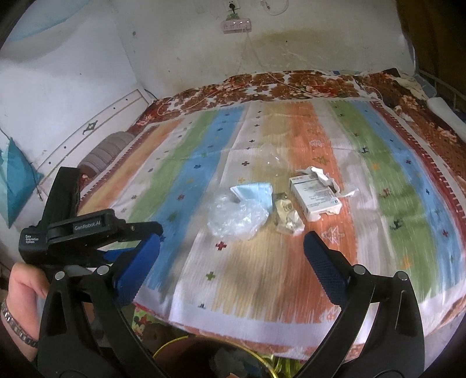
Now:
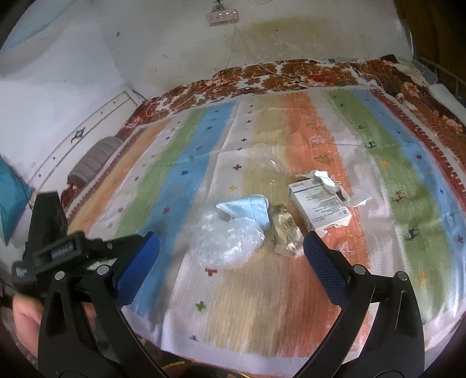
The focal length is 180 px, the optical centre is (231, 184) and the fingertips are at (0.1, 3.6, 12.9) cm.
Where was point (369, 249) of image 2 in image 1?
[356, 233]
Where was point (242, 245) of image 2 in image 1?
[250, 220]
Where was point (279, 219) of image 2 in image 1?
[281, 203]
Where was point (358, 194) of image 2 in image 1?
[349, 189]
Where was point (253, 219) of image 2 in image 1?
[259, 202]
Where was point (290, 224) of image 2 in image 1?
[289, 207]
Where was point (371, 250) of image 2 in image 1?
[359, 234]
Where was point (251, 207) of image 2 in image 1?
[258, 190]
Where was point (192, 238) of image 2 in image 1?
[208, 215]
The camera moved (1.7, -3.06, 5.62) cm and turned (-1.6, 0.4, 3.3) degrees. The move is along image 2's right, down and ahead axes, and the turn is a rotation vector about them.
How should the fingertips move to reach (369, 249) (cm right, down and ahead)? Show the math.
Same point in image 1: (356, 233)
Lens distortion: too large to triangulate
Depth ≈ 19.1 cm
Right of the camera ≈ 20.1 cm
Down from the camera ≈ 9.6 cm
Offset = (right, down, depth) - fingertips = (20.1, 9.6, 19.1) - (0.1, 3.6, 12.9) = (20.0, 6.0, 6.2) cm
Between the fingers? no
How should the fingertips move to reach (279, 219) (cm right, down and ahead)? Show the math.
Same point in image 1: (281, 203)
Lens distortion: small
Corrected for the turn = (281, 203) rotated by (1.6, -0.4, -3.3) degrees = (280, 195)
Disparity in y = 195 - 219 = -24 px
Pixels from centre = 195 - 184 = 11 px
Depth = (focal length · move down - pixels from centre · move ahead) / disparity = (180 · (-3.06) - 11 · 5.62) / (-24) = (-550.8 - 61.82) / (-24) = -612.62 / (-24) = 25.5 cm
Right of the camera ≈ 7.2 cm
Down from the camera ≈ 5.2 cm
Offset = (right, down, depth) - fingertips = (7.2, 5.2, 25.5) - (0.1, 3.6, 12.9) = (7.1, 1.6, 12.6) cm
Between the fingers? no
